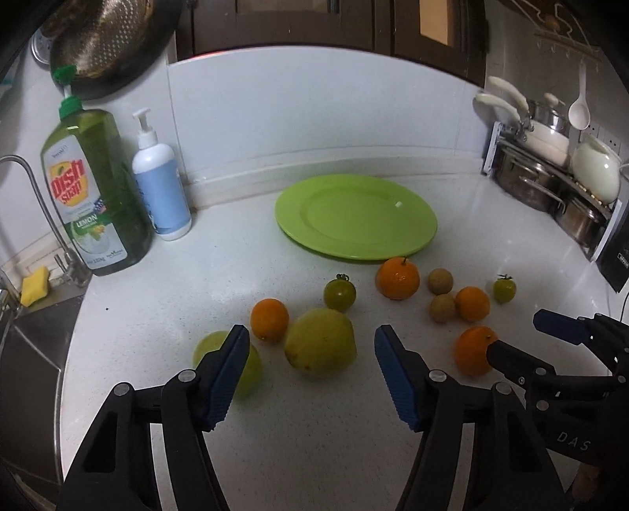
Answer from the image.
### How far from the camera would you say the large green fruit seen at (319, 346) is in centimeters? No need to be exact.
around 15 cm

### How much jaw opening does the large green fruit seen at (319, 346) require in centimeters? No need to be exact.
around 5 cm

